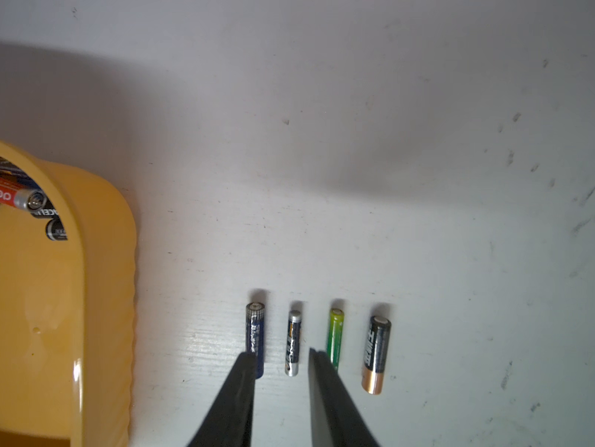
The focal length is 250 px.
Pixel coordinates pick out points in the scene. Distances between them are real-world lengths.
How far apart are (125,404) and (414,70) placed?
0.283 meters

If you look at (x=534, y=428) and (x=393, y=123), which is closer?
(x=393, y=123)

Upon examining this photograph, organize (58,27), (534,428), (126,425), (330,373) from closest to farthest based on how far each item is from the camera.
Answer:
(330,373)
(58,27)
(126,425)
(534,428)

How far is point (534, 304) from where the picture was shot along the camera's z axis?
192 millimetres

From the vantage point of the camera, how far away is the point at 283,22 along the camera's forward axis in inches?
6.18

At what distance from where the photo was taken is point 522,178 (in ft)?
0.591

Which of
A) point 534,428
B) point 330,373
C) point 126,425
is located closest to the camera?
point 330,373

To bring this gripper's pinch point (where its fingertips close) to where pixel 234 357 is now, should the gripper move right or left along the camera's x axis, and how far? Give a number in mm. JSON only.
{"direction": "left", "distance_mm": 39}

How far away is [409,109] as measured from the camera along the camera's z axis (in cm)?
16.9

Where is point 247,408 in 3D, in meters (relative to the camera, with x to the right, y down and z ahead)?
(-0.016, 0.054, 0.077)

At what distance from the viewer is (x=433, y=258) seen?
182mm

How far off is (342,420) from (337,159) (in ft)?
0.448

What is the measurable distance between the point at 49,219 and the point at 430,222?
26.0 centimetres

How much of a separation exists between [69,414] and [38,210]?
14.5 cm

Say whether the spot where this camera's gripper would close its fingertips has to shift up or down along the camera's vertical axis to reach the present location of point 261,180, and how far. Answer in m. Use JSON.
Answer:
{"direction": "up", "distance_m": 0.077}

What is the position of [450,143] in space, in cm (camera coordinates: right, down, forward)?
(10.0, -4.9, 17.4)

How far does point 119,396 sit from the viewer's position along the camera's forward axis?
0.493ft

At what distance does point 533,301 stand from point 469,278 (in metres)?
0.050

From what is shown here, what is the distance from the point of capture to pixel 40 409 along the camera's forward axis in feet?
0.565

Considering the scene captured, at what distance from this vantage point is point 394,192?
175 mm

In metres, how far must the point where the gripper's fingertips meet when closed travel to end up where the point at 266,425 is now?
0.132

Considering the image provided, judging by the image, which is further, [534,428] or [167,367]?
[534,428]

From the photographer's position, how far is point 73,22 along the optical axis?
0.147m

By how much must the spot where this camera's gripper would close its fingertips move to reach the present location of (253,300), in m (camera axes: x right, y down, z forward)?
(-0.024, 0.000, 0.081)

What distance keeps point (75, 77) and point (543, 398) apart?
391mm

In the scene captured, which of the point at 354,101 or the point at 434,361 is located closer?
the point at 354,101

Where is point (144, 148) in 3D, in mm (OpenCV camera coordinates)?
(-102, -46, 158)
